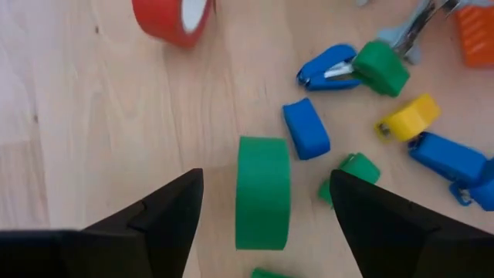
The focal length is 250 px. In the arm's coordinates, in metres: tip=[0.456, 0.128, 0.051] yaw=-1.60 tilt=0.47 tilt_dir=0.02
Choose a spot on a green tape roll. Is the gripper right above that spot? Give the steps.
Green tape roll: at (262, 202)
Where the gripper would land: (270, 180)
Gap right in the picture: about -0.004 m
Gap up in the picture: about -0.009 m
Picture right, in the arm's axes = (cos(yaw), sin(yaw)) = (cos(-1.60), sin(-1.60)) = (-0.029, -1.000)
Picture up, in the arm's axes = (-sin(yaw), cos(yaw)) = (1.000, -0.029)
Move = gap right * picture right + gap up * picture up = -0.004 * (-0.029, -1.000) + (-0.009) * (1.000, -0.029) = (-0.009, 0.004) m
Goal = tip + move = (0.456, 0.128) + (-0.009, 0.004) = (0.447, 0.132) m
Distance to move = sqrt((-0.009)^2 + 0.004^2) = 0.010 m
Lined up (within 0.02 m)? 0.010 < 0.02, so yes
